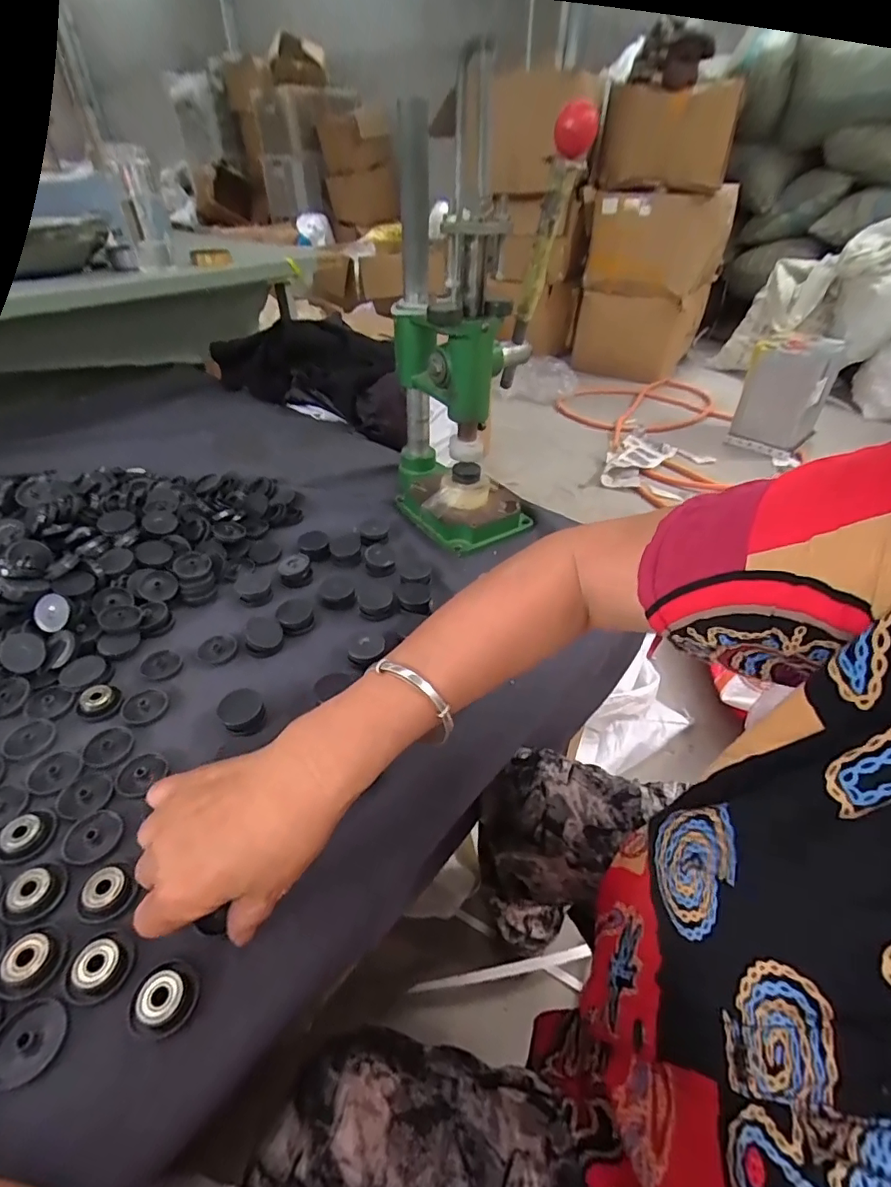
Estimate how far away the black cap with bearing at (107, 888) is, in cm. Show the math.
Edges: (79, 892), (136, 892)
Physical size ≈ 3.4 cm
Apparent size = 136 - 79 = 57 px
Focal length ≈ 520 px
Depth = focal length × physical size / apparent size = 520 × 3.4 / 57 = 31.0 cm
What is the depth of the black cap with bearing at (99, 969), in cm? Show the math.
Edges: (69, 997), (124, 942)
Physical size ≈ 4.2 cm
Apparent size = √((124 - 69)² + (997 - 942)²) = 78 px
Depth = focal length × physical size / apparent size = 520 × 4.2 / 78 = 28.0 cm
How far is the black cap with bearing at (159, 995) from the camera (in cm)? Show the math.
Edges: (164, 965), (164, 1036)
Physical size ≈ 3.7 cm
Apparent size = 1036 - 965 = 71 px
Depth = focal length × physical size / apparent size = 520 × 3.7 / 71 = 27.1 cm
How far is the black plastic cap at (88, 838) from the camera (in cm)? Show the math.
Edges: (61, 856), (123, 823)
Physical size ≈ 4.6 cm
Apparent size = √((123 - 61)² + (856 - 823)²) = 70 px
Depth = focal length × physical size / apparent size = 520 × 4.6 / 70 = 34.2 cm
